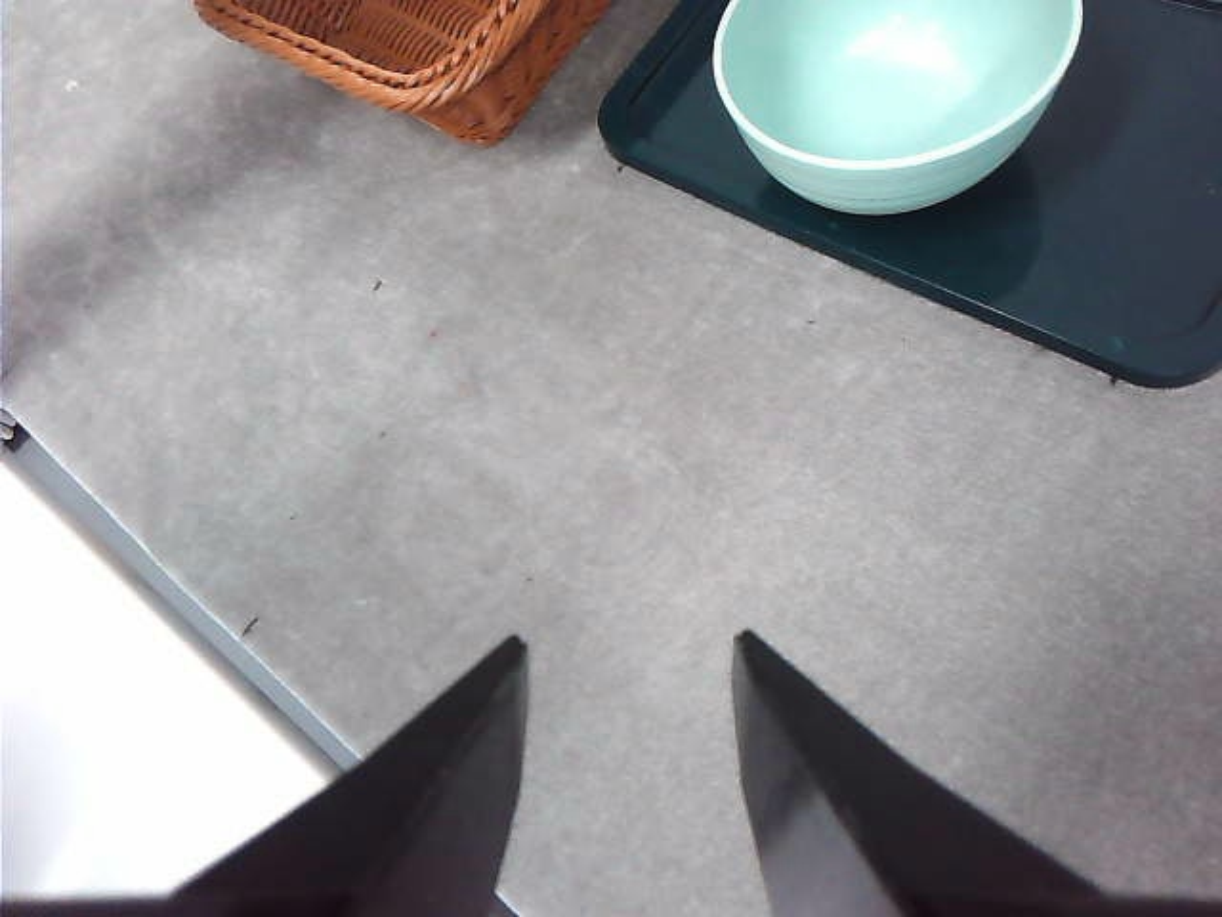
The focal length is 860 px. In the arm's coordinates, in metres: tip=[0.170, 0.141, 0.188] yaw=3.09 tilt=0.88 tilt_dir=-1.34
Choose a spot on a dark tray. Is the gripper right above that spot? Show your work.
Dark tray: at (1083, 249)
Spot straight below the gripper: (797, 787)
Gap right in the picture ≈ 0.114 m
Gap up in the picture ≈ 0.173 m
Picture right, in the arm's axes = (cos(yaw), sin(yaw)) = (cos(3.09), sin(3.09)) = (-0.999, 0.052)
Picture up, in the arm's axes = (-sin(yaw), cos(yaw)) = (-0.052, -0.999)
Move = gap right × picture right + gap up × picture up = 0.114 × (-0.999, 0.052) + 0.173 × (-0.052, -0.999) = (-0.123, -0.167) m
New position = tip + move = (0.170, 0.141) + (-0.123, -0.167) = (0.047, -0.026) m
Distance to move = √((-0.123)² + (-0.167)²) = 0.207 m
Lined up (within 0.02 m)? 0.207 ≥ 0.02, so no
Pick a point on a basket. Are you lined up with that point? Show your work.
Basket: at (464, 65)
Spot straight below the gripper: (797, 787)
Gap right in the picture ≈ -0.098 m
Gap up in the picture ≈ 0.262 m
Picture right, in the arm's axes = (cos(yaw), sin(yaw)) = (cos(3.09), sin(3.09)) = (-0.999, 0.052)
Picture up, in the arm's axes = (-sin(yaw), cos(yaw)) = (-0.052, -0.999)
Move = gap right × picture right + gap up × picture up = -0.098 × (-0.999, 0.052) + 0.262 × (-0.052, -0.999) = (0.084, -0.267) m
New position = tip + move = (0.170, 0.141) + (0.084, -0.267) = (0.254, -0.126) m
Distance to move = √(0.084² + (-0.267)²) = 0.280 m
Lined up (within 0.02 m)? 0.280 ≥ 0.02, so no
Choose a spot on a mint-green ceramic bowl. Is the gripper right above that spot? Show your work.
Mint-green ceramic bowl: at (875, 106)
Spot straight below the gripper: (797, 787)
Gap right in the picture ≈ 0.054 m
Gap up in the picture ≈ 0.252 m
Picture right, in the arm's axes = (cos(yaw), sin(yaw)) = (cos(3.09), sin(3.09)) = (-0.999, 0.052)
Picture up, in the arm's axes = (-sin(yaw), cos(yaw)) = (-0.052, -0.999)
Move = gap right × picture right + gap up × picture up = 0.054 × (-0.999, 0.052) + 0.252 × (-0.052, -0.999) = (-0.067, -0.249) m
New position = tip + move = (0.170, 0.141) + (-0.067, -0.249) = (0.103, -0.108) m
Distance to move = √((-0.067)² + (-0.249)²) = 0.258 m
Lined up (within 0.02 m)? 0.258 ≥ 0.02, so no
